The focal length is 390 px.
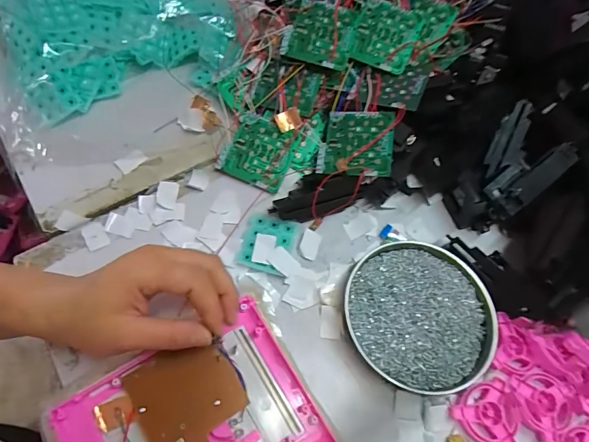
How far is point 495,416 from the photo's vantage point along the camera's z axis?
33.2cm

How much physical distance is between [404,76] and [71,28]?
36.2 cm

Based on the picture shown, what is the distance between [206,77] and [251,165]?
0.137 metres

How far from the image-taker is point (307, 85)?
1.403 feet

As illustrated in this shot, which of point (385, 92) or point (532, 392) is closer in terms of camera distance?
point (532, 392)

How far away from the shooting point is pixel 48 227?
1.197 ft

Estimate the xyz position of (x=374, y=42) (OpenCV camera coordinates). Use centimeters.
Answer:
(8.8, -19.7, 42.7)

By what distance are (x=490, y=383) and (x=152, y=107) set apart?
446mm

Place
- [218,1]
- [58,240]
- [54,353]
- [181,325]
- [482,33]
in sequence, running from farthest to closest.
[218,1] → [482,33] → [58,240] → [54,353] → [181,325]

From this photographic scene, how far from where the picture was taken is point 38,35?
392 millimetres

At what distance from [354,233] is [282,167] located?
0.343 feet

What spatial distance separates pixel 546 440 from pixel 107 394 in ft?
1.181

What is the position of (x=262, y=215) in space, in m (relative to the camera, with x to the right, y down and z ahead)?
(-0.034, -0.006, 0.398)

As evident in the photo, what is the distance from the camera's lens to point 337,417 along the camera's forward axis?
1.098 ft

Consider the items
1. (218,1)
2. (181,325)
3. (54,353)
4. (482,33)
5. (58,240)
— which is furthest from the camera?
(218,1)

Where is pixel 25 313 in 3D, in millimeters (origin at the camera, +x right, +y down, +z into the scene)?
(-184, 64, 259)

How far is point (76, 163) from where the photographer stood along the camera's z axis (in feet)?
1.323

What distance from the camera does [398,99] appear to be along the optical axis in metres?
0.407

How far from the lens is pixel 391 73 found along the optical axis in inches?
16.72

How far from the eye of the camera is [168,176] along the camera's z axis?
408 mm

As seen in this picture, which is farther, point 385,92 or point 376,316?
point 385,92

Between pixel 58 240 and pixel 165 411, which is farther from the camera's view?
pixel 58 240

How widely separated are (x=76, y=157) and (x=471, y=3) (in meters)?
0.464
